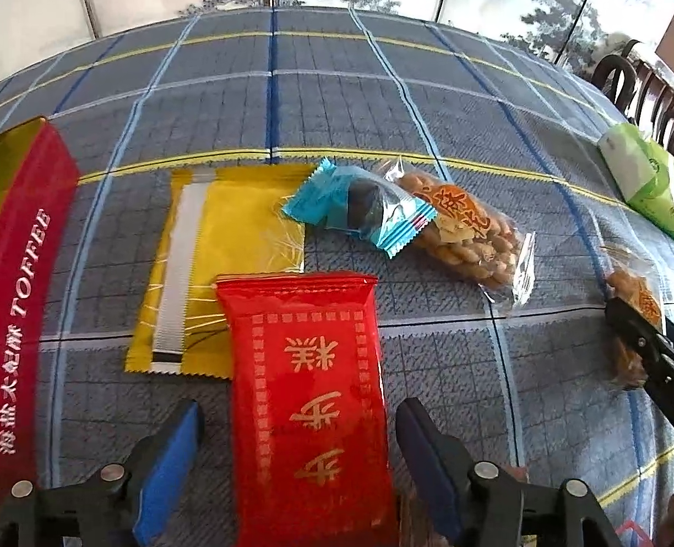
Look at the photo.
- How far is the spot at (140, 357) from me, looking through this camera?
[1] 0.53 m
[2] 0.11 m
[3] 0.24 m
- 2
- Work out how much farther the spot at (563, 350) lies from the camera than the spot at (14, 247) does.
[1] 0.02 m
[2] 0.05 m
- 2
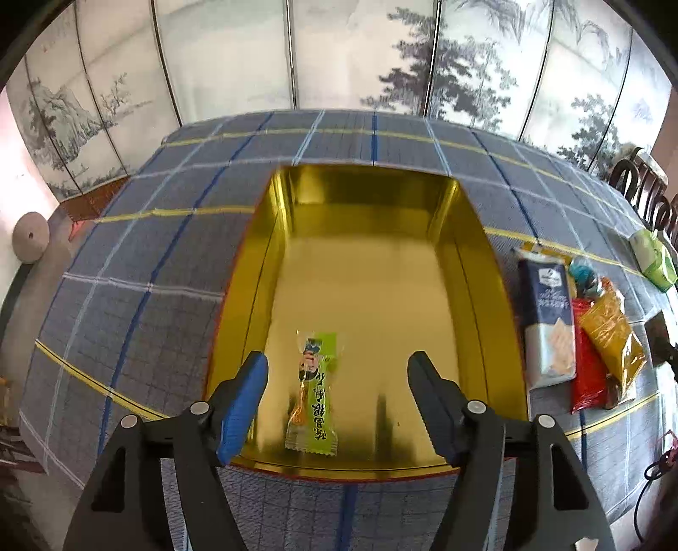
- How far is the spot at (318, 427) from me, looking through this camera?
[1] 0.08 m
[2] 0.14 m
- 2
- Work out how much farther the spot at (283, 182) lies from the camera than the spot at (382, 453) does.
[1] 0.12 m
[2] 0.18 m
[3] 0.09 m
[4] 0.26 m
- 3
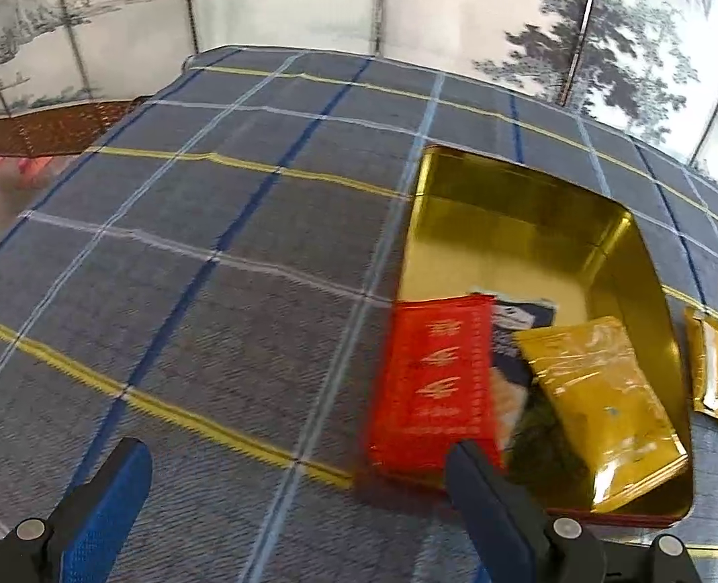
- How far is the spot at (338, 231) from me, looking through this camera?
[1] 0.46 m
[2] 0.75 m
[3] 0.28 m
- 3
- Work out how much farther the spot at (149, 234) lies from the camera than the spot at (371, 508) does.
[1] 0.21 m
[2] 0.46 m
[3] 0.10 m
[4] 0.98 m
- 3
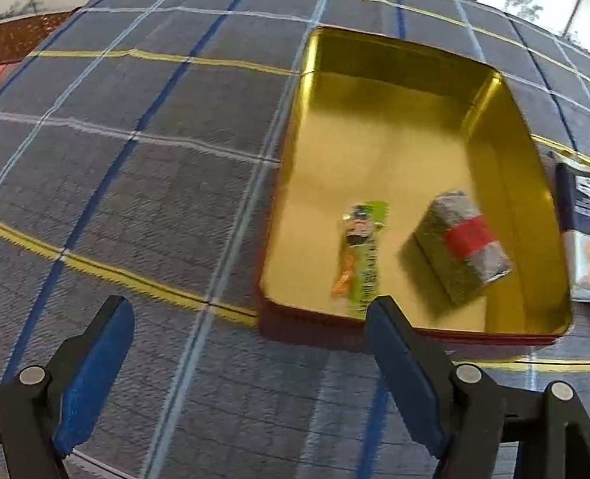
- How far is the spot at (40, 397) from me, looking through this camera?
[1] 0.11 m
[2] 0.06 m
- 2
